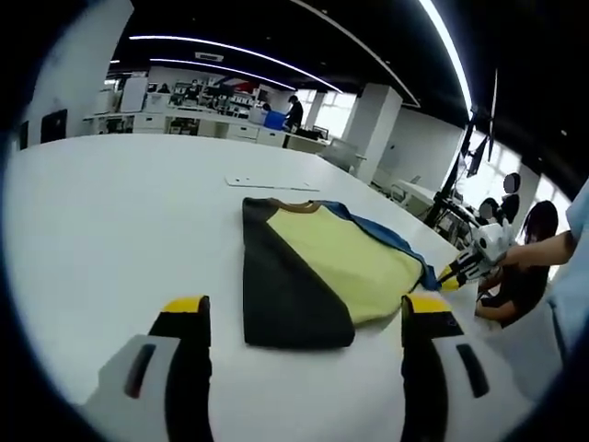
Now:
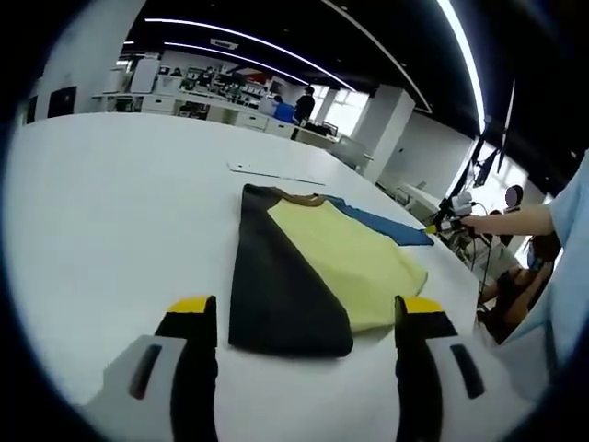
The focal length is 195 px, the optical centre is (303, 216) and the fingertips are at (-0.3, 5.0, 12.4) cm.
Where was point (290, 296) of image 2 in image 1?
[294, 297]
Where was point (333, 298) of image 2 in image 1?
[334, 295]
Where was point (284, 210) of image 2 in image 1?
[282, 219]
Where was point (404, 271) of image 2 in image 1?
[402, 267]
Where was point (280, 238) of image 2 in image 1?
[280, 244]
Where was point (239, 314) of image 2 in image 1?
[250, 316]
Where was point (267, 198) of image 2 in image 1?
[265, 209]
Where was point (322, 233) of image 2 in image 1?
[320, 237]
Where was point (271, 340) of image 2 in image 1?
[280, 335]
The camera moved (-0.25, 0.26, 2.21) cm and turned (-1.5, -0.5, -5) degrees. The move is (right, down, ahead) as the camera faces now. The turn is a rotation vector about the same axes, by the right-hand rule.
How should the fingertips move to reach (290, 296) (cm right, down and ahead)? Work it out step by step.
Match in image 1: (294, 297)
Lens distortion: small
Corrected for the turn = (294, 297) rotated by (1.5, 0.5, 5) degrees = (289, 290)
Disparity in y = 290 - 296 = -6 px, too small to triangulate
Depth by eye ≈ 17.6 cm
Right of the camera ≈ -1.3 cm
Down from the camera ≈ 7.8 cm
From the fingertips = (right, down, depth) - fingertips = (-1.3, 7.8, 17.6) - (-0.3, 5.0, 12.4) = (-1.0, 2.8, 5.2) cm
Between the fingers? no
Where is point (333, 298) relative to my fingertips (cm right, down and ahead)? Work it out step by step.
Match in image 1: (334, 295)
Lens distortion: small
Corrected for the turn = (334, 295) rotated by (1.5, 0.5, 5) degrees = (329, 292)
Disparity in y = 292 - 298 = -6 px, too small to triangulate
Depth by eye ≈ 19.1 cm
Right of the camera ≈ 3.1 cm
Down from the camera ≈ 8.7 cm
From the fingertips = (right, down, depth) - fingertips = (3.1, 8.7, 19.1) - (-0.3, 5.0, 12.4) = (3.4, 3.7, 6.7) cm
Between the fingers? no
